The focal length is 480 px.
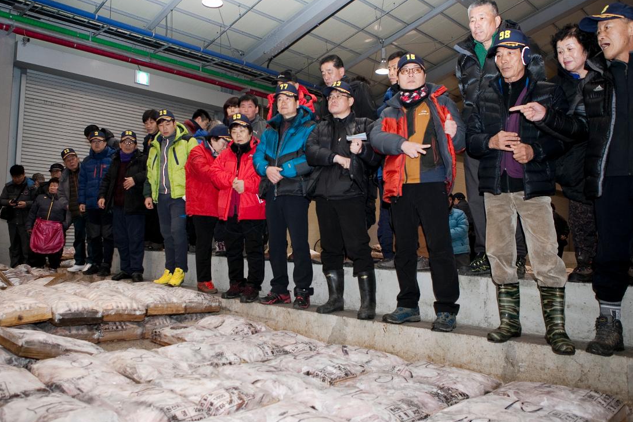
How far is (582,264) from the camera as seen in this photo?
3.24 m

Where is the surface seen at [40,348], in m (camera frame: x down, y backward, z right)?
(0.79, -2.71, -1.57)

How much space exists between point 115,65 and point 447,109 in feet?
32.6

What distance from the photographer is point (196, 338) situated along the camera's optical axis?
3.26 meters

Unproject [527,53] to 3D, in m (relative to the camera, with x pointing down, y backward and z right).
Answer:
(-0.94, -2.92, 1.26)

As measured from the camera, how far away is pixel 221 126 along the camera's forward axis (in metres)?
5.03

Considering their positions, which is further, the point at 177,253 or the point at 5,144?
the point at 5,144

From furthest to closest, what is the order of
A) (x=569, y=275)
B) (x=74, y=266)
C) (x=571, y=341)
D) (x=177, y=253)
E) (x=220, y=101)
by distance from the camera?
(x=220, y=101) > (x=74, y=266) > (x=177, y=253) > (x=569, y=275) > (x=571, y=341)

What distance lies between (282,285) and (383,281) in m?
0.94

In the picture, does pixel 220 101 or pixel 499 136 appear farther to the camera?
pixel 220 101

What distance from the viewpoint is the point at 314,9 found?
1002 centimetres

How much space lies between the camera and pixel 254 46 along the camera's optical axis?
1193cm

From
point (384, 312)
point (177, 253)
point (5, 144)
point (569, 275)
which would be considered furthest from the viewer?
point (5, 144)

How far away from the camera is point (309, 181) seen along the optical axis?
3963 millimetres

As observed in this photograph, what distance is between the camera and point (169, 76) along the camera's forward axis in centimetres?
1241

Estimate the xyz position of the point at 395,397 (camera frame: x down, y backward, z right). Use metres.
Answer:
(0.84, -2.19, 0.36)

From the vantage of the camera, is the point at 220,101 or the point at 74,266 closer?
the point at 74,266

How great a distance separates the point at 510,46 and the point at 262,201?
2486 mm

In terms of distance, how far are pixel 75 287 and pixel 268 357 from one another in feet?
7.18

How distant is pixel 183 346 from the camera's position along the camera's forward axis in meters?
2.95

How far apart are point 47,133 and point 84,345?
30.0 feet

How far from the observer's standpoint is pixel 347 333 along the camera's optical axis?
140 inches

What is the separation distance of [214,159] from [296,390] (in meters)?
3.06
